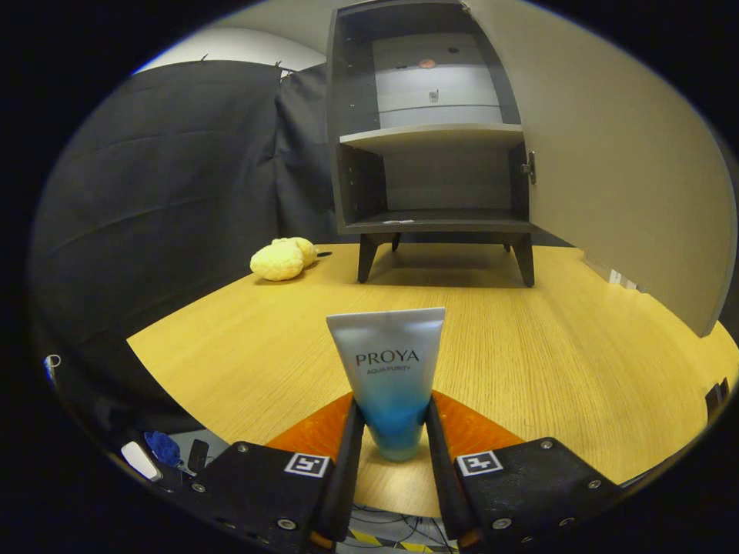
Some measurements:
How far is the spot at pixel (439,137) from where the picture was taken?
Approx. 0.387 m.

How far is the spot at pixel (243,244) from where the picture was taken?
Approx. 0.978 m.

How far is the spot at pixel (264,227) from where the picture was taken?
Approx. 1.037 m.

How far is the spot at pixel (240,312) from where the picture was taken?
Approx. 0.470 m.

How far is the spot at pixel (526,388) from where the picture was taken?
Approx. 0.181 m.

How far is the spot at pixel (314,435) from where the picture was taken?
Approx. 0.091 m.

